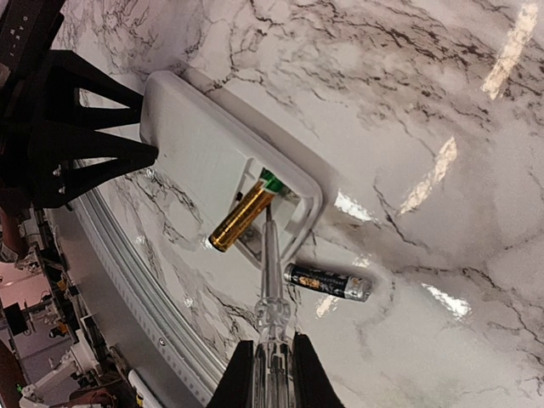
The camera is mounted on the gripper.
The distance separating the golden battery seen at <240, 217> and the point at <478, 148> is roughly 99 millimeters.
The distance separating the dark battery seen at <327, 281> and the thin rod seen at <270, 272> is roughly 29 millimeters.
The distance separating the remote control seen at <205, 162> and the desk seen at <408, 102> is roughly 98 millimeters.
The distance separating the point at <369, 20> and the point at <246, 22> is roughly 63 millimeters.
